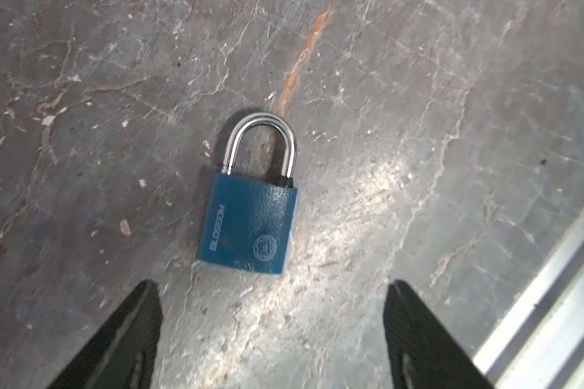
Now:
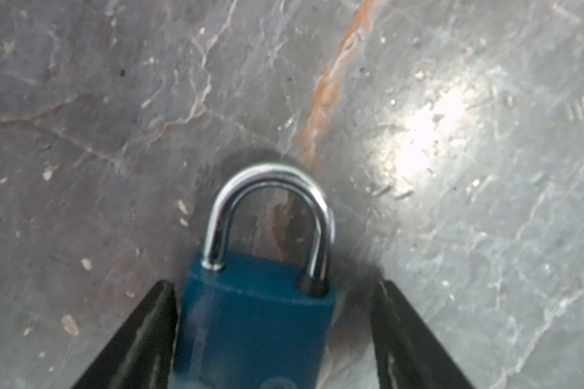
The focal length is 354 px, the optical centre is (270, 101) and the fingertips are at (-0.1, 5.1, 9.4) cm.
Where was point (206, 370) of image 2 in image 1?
[223, 232]
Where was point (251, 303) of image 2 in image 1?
[251, 186]
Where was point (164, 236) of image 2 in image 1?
[194, 163]
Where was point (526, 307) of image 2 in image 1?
[401, 206]
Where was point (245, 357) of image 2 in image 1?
[248, 217]
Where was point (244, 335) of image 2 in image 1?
[247, 205]
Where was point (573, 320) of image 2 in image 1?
[426, 213]
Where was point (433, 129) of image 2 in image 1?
[345, 102]
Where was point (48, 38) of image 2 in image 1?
[137, 43]
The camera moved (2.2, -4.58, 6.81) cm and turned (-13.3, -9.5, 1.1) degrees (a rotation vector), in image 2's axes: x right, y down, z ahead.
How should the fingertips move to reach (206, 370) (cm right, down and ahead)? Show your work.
In image 1: (223, 232)
Lens distortion: small
Without the rotation = (223, 232) rotated by (13.3, 9.5, -1.1) degrees = (285, 144)
Parallax in y = 144 - 370 = -226 px
Pixels from centre = 144 - 101 = 43 px
Depth = (focal length * move down - pixels from centre * move ahead) / parallax = (354 * (-4.58) - 43 * 6.81) / (-226) = (-1621.32 - 292.83) / (-226) = -1914.15 / (-226) = 8.5 cm
Right of the camera ~ -1.5 cm
Down from the camera ~ 6.0 cm
From the fingertips = (right, down, depth) - fingertips = (-1.5, 6.0, 8.5) - (-0.1, 5.1, 9.4) = (-1.4, 0.9, -0.9) cm
Is that point where the fingertips would close? yes
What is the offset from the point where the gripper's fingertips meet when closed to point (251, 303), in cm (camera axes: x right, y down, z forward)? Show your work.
In image 1: (251, 186)
Lens distortion: small
Without the rotation = (251, 186) rotated by (13.3, 9.5, -1.1) degrees = (311, 102)
Parallax in y = 102 - 303 = -201 px
Pixels from centre = 102 - 101 = 1 px
Depth = (focal length * move down - pixels from centre * move ahead) / parallax = (354 * (-4.58) - 1 * 6.81) / (-201) = (-1621.32 - 6.81) / (-201) = -1628.13 / (-201) = 8.1 cm
Right of the camera ~ -0.4 cm
Down from the camera ~ 4.3 cm
From the fingertips = (right, down, depth) - fingertips = (-0.4, 4.3, 8.1) - (-0.1, 5.1, 9.4) = (-0.3, -0.8, -1.3) cm
Is that point where the fingertips would close? maybe
